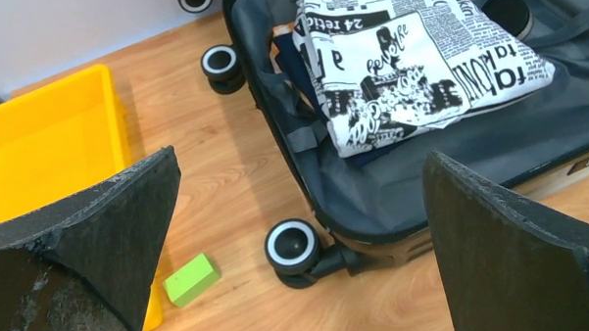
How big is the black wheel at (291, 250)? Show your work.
True span ≈ 5.1 cm
Edge pixels: (270, 265), (317, 234)
Span in the image = √((317 − 270)² + (265 − 234)²) = 56 px
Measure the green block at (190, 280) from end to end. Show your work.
True span ≈ 5.2 cm
Edge pixels: (169, 297), (212, 265)
Span in the image = √((212 − 169)² + (297 − 265)²) = 54 px
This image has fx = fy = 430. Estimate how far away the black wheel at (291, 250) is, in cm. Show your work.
Distance = focal length × true span / span in the image = 430 × 5.1 / 56 = 39.2 cm
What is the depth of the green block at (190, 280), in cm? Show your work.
Distance = focal length × true span / span in the image = 430 × 5.2 / 54 = 41.4 cm
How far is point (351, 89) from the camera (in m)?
0.44
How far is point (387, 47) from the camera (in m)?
0.48
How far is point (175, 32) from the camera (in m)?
0.71
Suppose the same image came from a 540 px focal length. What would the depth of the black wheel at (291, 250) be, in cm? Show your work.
Distance = focal length × true span / span in the image = 540 × 5.1 / 56 = 49.2 cm
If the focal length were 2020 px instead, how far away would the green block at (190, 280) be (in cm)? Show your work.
Distance = focal length × true span / span in the image = 2020 × 5.2 / 54 = 194.5 cm
